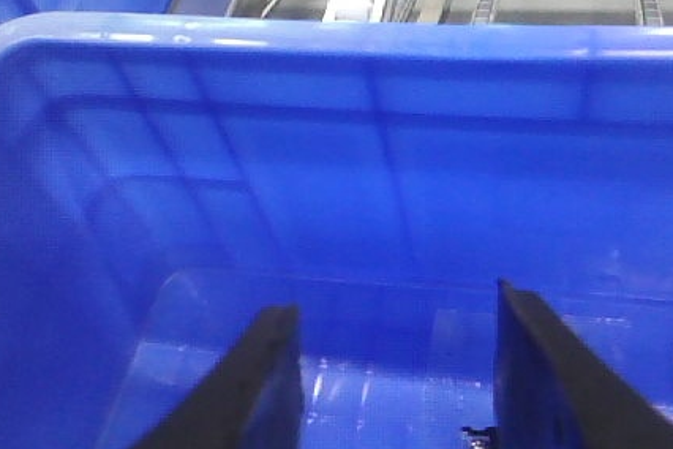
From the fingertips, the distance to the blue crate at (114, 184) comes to 238 millimetres.
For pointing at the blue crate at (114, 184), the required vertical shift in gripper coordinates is down.
